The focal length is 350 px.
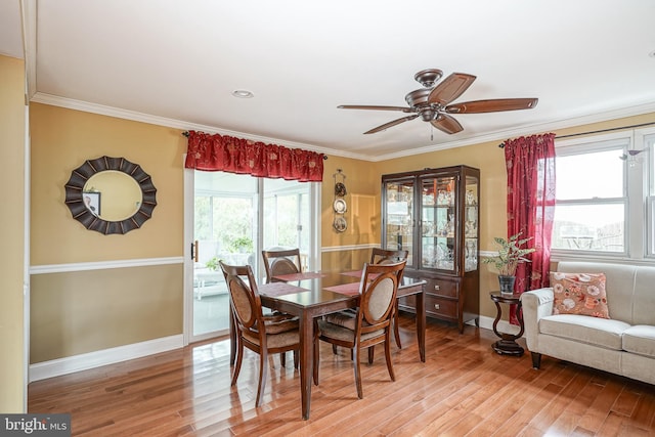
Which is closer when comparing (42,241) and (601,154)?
(42,241)

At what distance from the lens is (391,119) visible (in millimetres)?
3611

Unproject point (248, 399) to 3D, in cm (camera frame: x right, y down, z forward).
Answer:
(-59, 135, 257)

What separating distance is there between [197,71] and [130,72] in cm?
49

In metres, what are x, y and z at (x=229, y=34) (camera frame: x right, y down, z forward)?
(-0.57, -1.07, 2.00)

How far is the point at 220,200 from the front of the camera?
408cm

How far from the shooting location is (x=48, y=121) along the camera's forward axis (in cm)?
299

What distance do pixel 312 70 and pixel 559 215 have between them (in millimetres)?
3142

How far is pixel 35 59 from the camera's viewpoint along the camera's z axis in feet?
7.41

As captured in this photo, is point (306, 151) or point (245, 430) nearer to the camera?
point (245, 430)

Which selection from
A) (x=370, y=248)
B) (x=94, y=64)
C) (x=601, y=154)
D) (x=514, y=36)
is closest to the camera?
(x=514, y=36)

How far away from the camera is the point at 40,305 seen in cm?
294

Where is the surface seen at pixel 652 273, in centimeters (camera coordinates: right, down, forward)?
(280, 48, 298)

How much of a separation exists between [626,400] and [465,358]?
1186 millimetres

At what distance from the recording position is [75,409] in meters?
2.44

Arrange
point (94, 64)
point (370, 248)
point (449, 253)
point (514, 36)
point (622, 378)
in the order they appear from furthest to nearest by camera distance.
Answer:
point (370, 248), point (449, 253), point (622, 378), point (94, 64), point (514, 36)

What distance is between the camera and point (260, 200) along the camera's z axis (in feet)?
14.4

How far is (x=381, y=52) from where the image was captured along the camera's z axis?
2215mm

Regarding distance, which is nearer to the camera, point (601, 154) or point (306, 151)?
point (601, 154)

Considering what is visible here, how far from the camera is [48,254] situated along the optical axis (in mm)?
2984

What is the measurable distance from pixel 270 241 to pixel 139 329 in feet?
5.79

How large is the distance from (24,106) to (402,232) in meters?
4.06

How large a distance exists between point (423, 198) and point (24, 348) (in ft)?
13.3
